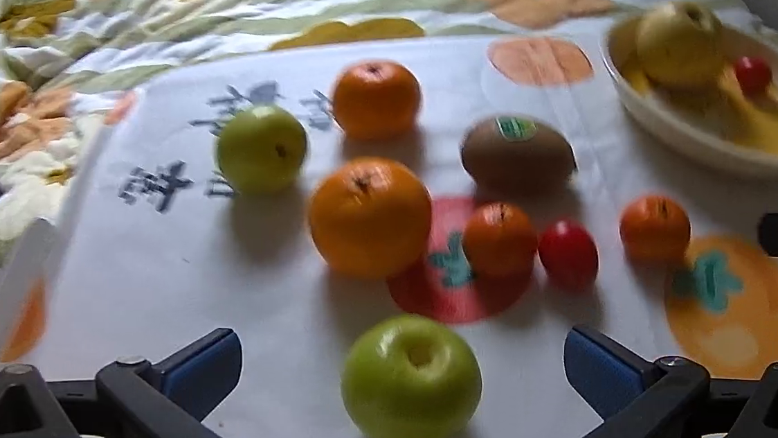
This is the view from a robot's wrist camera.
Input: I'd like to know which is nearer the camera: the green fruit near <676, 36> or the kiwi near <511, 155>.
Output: the kiwi
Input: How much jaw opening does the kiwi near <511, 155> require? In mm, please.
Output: 43 mm
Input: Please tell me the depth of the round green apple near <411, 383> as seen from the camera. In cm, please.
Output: 17 cm
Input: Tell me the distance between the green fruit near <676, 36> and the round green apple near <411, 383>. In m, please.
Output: 0.30 m
